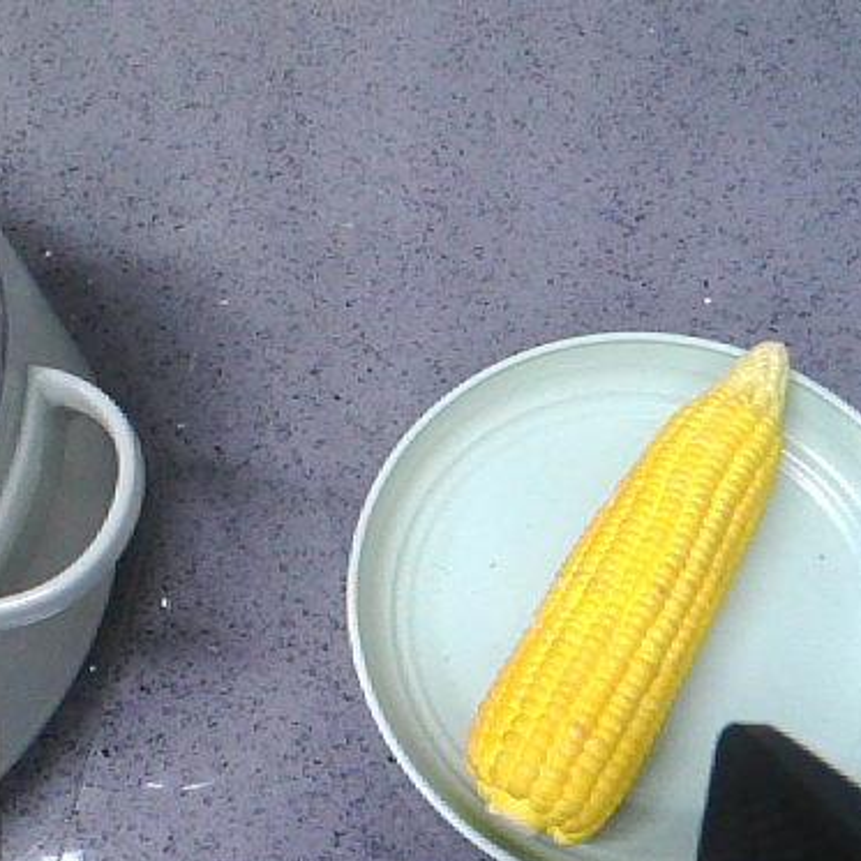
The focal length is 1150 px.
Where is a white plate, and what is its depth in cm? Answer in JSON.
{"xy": [839, 645], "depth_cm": 38.5}
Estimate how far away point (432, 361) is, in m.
0.45
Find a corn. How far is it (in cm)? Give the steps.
Pixel: (573, 714)
Opposite edges: (575, 545), (715, 615)
Size in the image = √((715 − 575)² + (615 − 545)²) = 157 px
Real size ≈ 4.8 cm
Distance = focal length × real size / size in the image = 1150 × 4.8 / 157 = 35.2 cm
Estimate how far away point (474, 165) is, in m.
0.49
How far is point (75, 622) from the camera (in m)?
0.36
